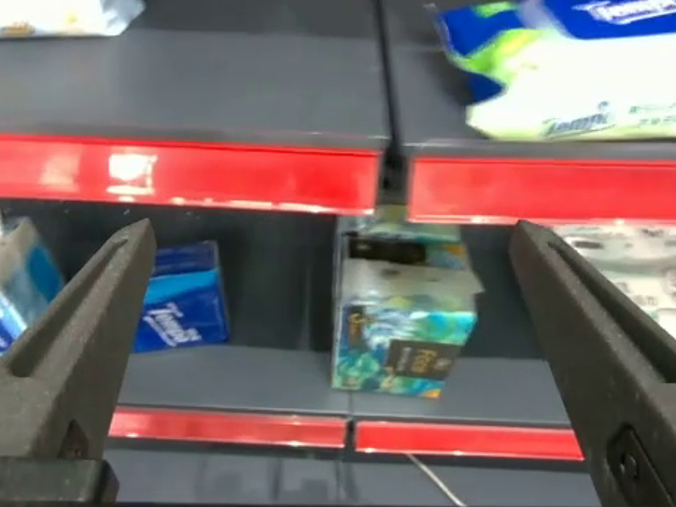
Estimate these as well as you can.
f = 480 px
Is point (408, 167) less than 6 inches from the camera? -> no
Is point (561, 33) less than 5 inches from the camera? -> no
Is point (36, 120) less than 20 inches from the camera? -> yes
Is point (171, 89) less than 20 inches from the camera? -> yes
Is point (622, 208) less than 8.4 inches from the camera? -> no
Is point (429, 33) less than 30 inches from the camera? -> yes
